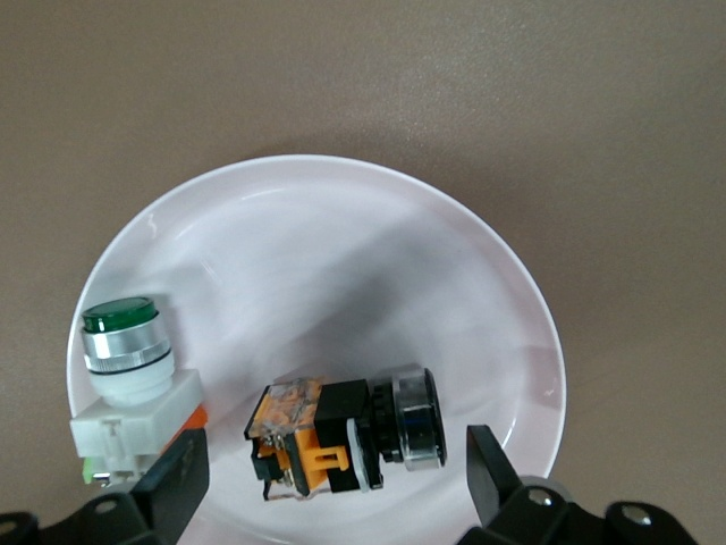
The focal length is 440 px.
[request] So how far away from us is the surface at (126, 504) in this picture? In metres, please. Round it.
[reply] 0.10 m
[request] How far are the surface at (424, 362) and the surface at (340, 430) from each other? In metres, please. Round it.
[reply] 0.05 m
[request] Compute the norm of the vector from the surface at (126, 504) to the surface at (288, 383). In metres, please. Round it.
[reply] 0.08 m
